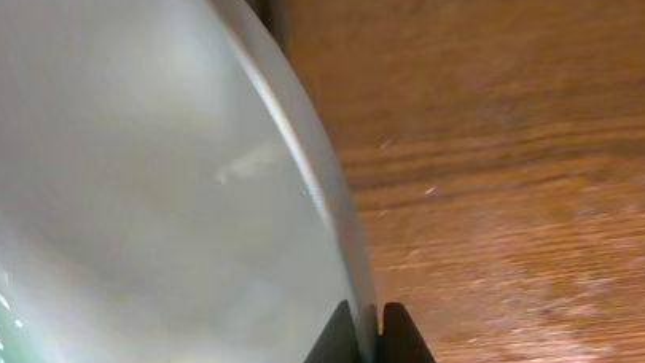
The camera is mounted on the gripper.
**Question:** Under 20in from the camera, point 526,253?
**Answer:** yes

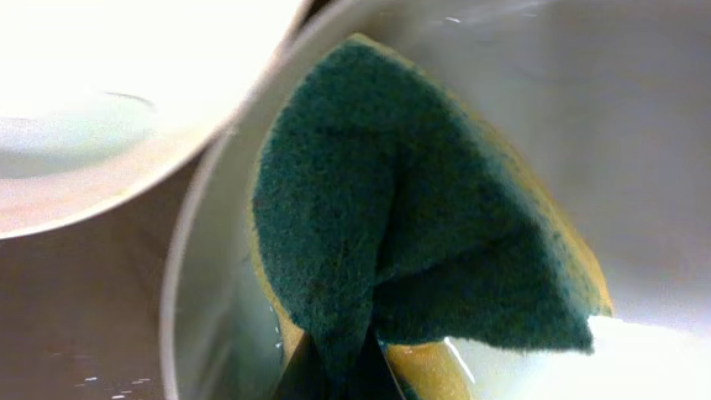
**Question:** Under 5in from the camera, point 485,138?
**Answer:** yes

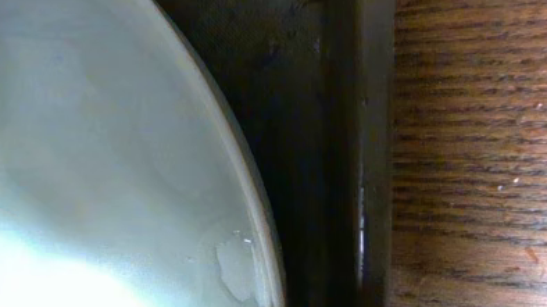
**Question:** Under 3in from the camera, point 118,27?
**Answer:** no

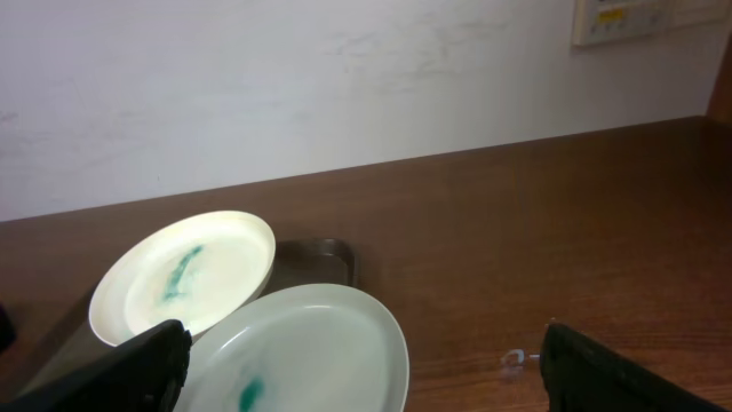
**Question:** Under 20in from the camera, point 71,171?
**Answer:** no

